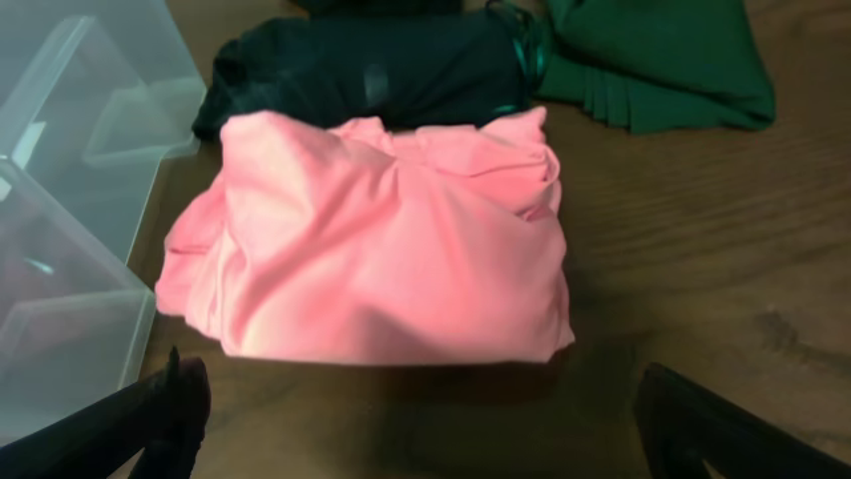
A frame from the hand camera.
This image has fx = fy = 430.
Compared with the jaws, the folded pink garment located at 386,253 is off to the left.
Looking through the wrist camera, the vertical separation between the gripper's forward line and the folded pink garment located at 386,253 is 0.8 cm up.
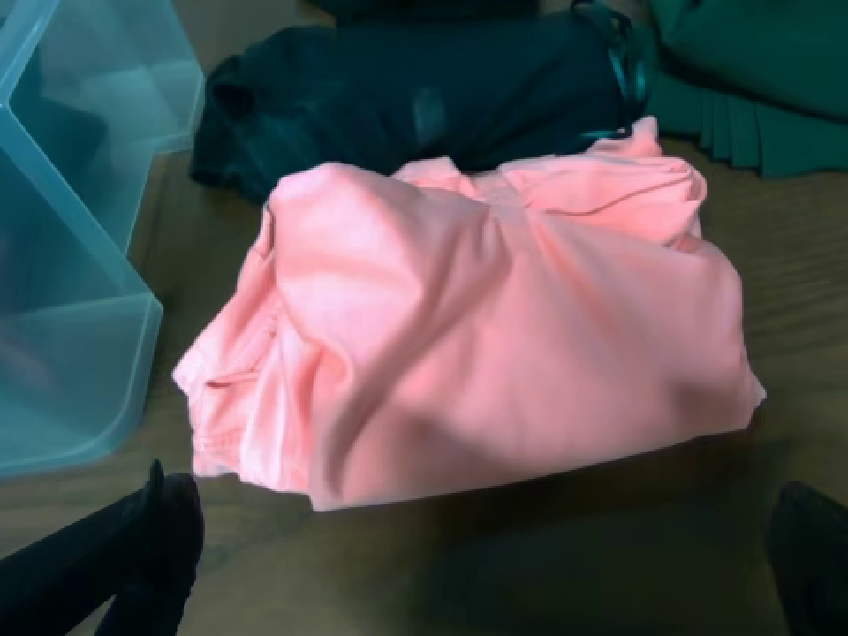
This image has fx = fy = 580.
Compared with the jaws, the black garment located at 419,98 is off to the left.
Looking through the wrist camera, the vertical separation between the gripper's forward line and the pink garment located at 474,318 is 1.0 cm up.
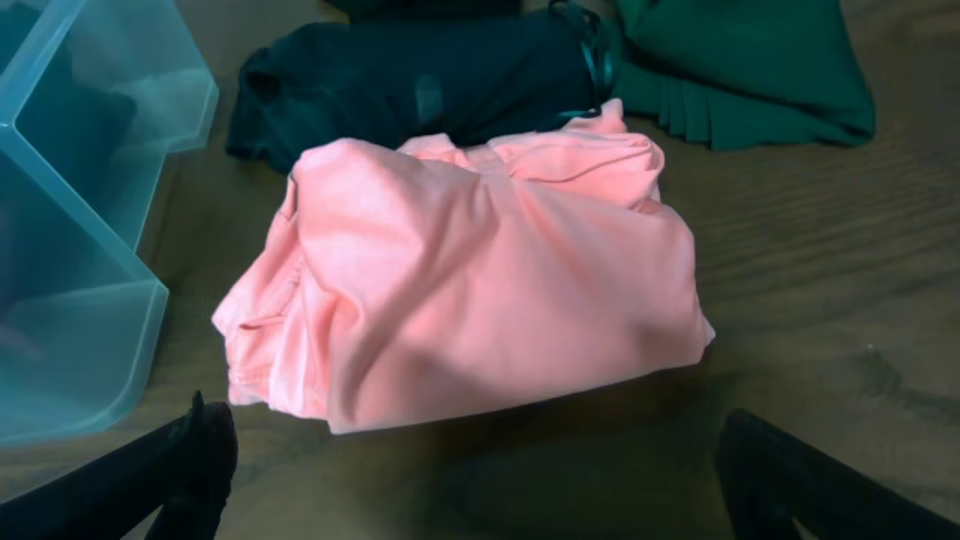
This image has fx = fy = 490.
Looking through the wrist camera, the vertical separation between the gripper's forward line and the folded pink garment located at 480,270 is 1.0 cm up.
